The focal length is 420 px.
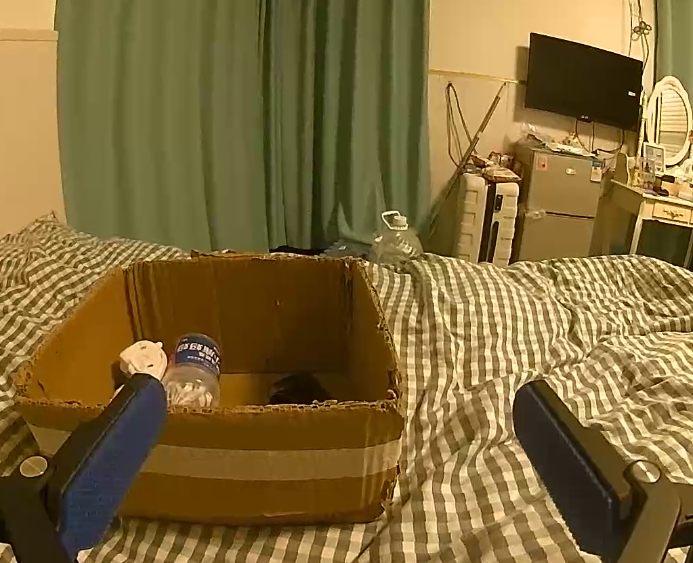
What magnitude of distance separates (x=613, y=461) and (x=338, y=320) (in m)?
0.403

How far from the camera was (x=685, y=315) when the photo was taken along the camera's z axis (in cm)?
49.9

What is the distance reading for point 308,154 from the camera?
2.383m

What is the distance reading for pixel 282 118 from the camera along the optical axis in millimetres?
2327

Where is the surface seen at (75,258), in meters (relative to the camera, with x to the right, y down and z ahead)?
(-0.491, -0.036, 0.643)

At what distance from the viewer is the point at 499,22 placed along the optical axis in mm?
1889

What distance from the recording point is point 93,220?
3.534ft

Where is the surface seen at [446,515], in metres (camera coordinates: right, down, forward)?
(0.079, 0.187, 0.290)

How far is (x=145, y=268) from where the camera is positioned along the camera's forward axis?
1.387 ft

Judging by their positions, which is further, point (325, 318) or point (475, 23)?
point (475, 23)

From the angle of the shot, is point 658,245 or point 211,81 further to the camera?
point 658,245

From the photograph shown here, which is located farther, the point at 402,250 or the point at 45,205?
the point at 402,250

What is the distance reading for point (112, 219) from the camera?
117.5 cm

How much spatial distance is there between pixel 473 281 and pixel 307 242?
6.641ft

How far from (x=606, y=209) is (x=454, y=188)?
91.0cm

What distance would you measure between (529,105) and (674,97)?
0.983 metres

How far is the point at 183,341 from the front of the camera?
434mm
